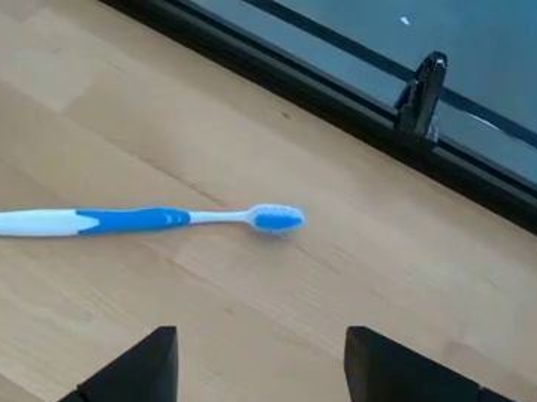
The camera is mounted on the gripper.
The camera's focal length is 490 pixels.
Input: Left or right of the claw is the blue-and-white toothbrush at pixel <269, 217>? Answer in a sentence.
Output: That's right.
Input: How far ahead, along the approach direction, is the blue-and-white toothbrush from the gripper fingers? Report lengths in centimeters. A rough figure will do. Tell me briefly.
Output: Roughly 16cm.
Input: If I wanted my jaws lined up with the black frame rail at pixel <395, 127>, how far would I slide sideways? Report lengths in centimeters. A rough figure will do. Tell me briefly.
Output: Looks like 10cm to the right.
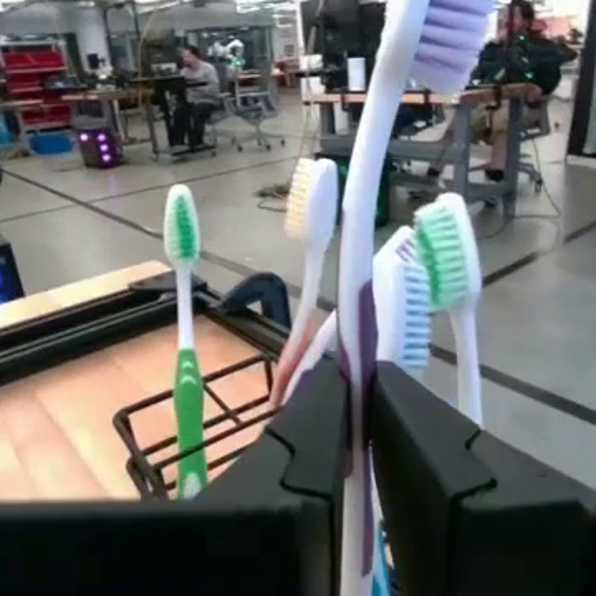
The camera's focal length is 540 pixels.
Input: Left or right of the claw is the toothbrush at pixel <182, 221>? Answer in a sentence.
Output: That's left.
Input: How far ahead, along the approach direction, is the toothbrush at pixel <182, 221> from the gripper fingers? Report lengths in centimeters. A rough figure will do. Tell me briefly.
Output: Roughly 8cm.
